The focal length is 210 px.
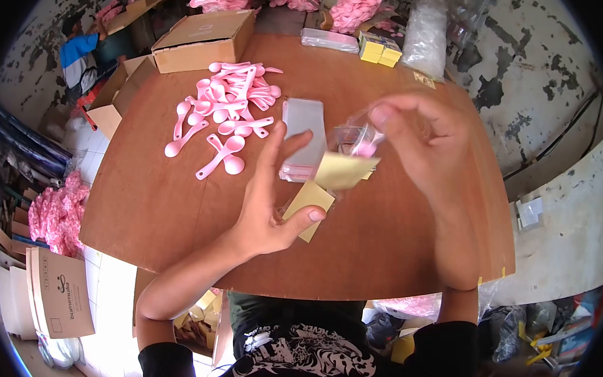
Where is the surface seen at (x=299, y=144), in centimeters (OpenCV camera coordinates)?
(-0.2, -4.7, 22.5)

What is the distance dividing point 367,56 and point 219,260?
71.1 centimetres

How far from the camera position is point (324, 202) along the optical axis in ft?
1.183

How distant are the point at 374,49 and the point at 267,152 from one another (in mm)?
616

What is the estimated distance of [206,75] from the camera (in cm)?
48.2

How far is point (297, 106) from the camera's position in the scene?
1.400ft

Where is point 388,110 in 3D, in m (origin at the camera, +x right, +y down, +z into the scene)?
(0.065, -0.059, 0.142)

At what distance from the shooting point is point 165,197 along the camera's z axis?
0.340 meters

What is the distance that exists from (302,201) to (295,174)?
48 millimetres

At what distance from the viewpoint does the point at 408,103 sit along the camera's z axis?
136 millimetres

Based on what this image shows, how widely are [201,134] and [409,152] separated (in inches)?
15.60

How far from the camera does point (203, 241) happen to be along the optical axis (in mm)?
319

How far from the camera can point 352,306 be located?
0.499 m

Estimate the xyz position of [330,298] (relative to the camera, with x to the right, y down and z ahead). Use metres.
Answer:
(0.047, 0.177, 0.309)

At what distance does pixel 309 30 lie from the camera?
0.611m

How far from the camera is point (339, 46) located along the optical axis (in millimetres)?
584

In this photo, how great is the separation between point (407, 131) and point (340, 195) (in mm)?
249

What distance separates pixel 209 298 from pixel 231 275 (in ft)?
2.156
